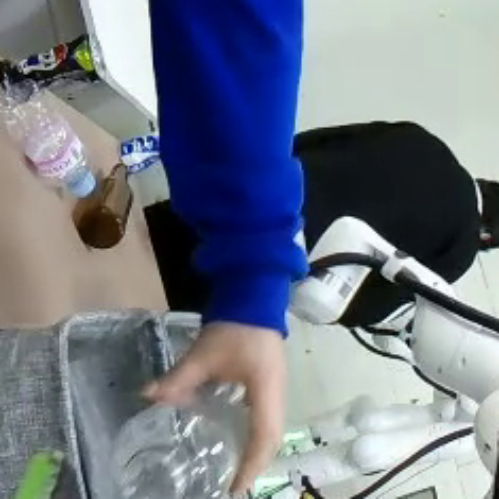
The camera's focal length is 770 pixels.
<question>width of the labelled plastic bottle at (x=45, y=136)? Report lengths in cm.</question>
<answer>5.6cm</answer>
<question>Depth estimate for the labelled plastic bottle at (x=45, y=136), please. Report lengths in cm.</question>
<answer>77.1cm</answer>
